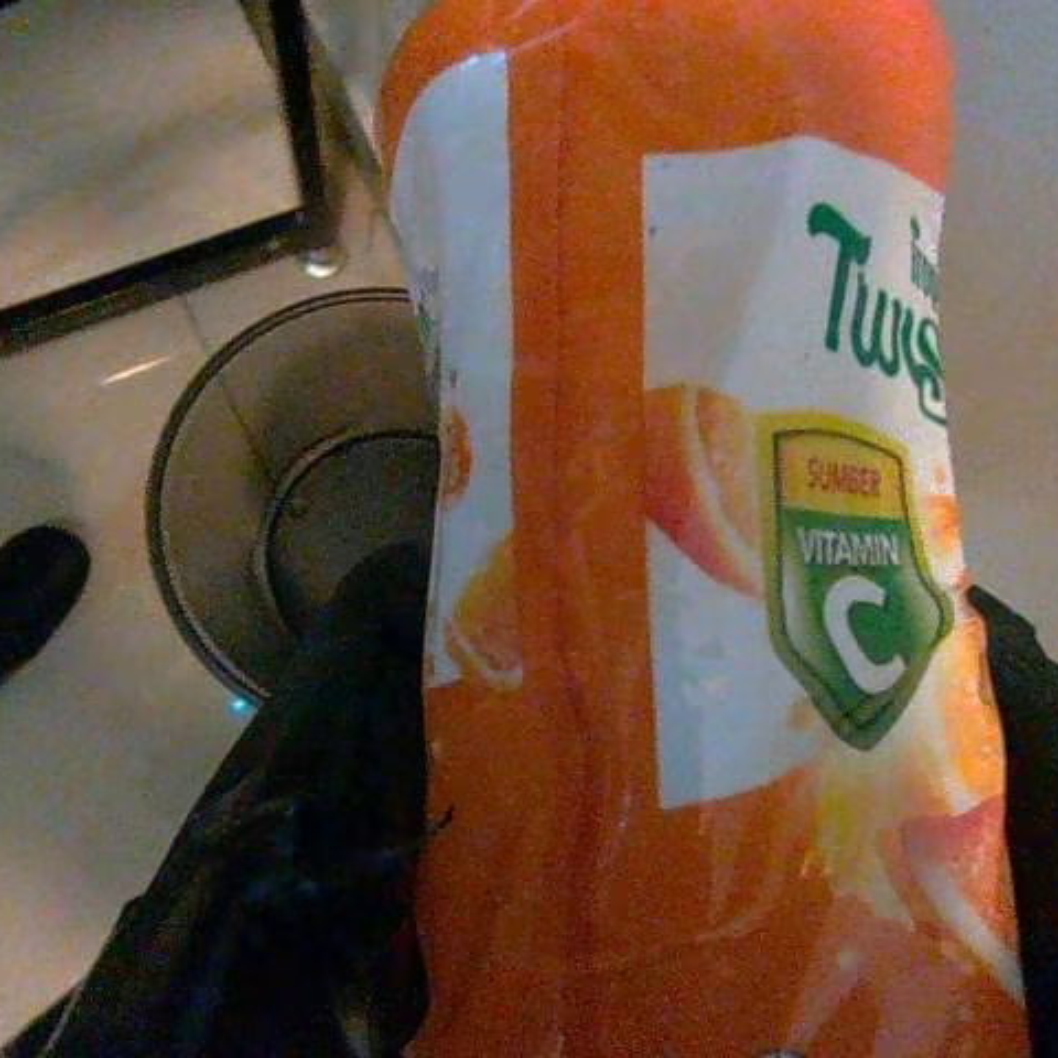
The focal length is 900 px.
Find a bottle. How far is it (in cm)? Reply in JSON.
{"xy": [717, 772], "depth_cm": 6.1}
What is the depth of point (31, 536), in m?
0.661
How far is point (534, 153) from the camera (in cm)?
6.9
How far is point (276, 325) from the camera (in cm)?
57.2
